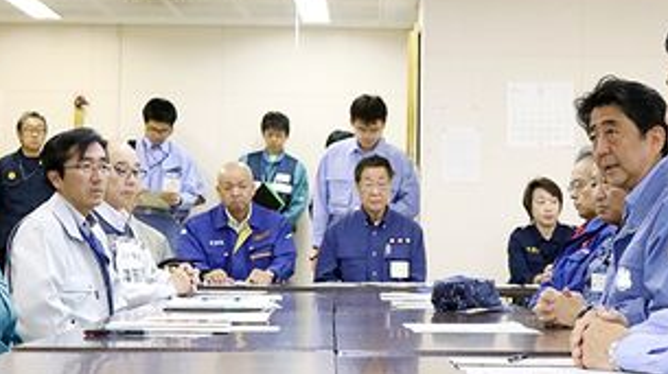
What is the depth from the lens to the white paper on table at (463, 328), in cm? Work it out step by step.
Opposite edges: (404, 326), (533, 328)
Actual size across the view ~ 34.5 cm
Apparent size = sqrt((533 - 404)**2 + (328 - 326)**2) = 129 px
Focal length ~ 1210 px
Depth = focal length * actual size / apparent size = 1210 * 34.5 / 129 = 323.6 cm
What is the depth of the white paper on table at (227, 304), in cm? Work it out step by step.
Opposite edges: (162, 304), (279, 303)
Actual size across the view ~ 39.7 cm
Apparent size = sqrt((279 - 162)**2 + (304 - 303)**2) = 117 px
Depth = focal length * actual size / apparent size = 1210 * 39.7 / 117 = 410.6 cm
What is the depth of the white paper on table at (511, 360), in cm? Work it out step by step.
Opposite edges: (448, 361), (572, 361)
Actual size across the view ~ 25.1 cm
Apparent size = 572 - 448 = 124 px
Depth = focal length * actual size / apparent size = 1210 * 25.1 / 124 = 244.9 cm
